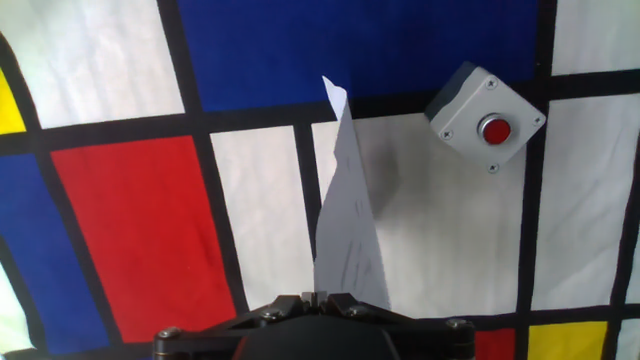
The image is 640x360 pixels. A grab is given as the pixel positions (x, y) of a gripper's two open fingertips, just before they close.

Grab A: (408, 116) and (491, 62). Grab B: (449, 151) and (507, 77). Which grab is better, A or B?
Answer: B

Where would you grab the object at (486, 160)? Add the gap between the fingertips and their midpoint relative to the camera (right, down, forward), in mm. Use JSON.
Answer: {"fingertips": [[451, 153], [524, 88]], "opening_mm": 90, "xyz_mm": [161, -53, 446]}

